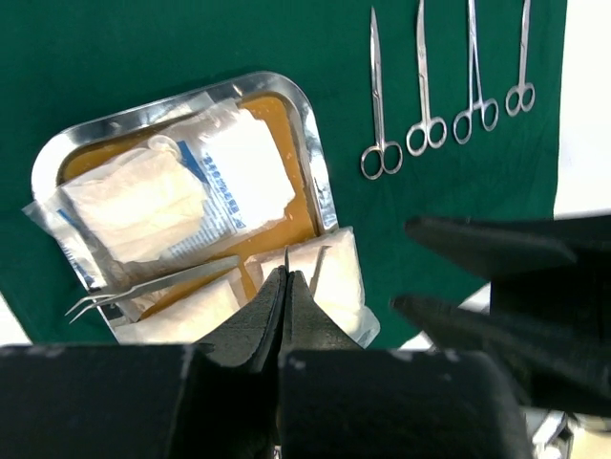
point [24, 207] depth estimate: 8in
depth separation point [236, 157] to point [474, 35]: 4in
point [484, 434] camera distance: 1in
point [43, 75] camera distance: 8in
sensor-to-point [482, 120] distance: 16in
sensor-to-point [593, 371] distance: 5in
